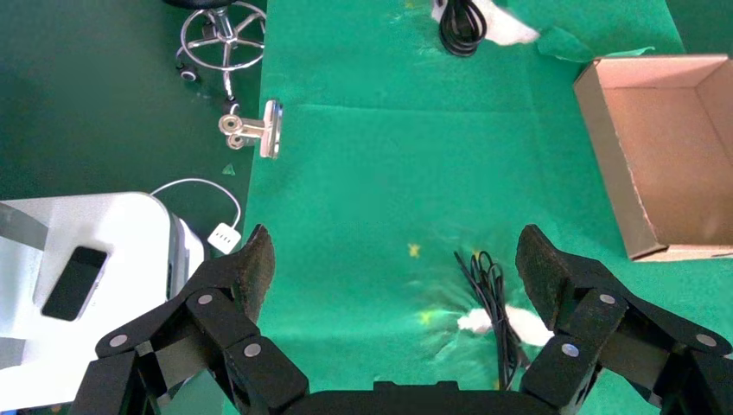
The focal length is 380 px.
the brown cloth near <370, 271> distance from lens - no brown cloth in this image
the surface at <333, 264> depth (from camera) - 38.2 centimeters
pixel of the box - <666, 147>
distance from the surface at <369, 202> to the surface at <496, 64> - 26.6 centimeters
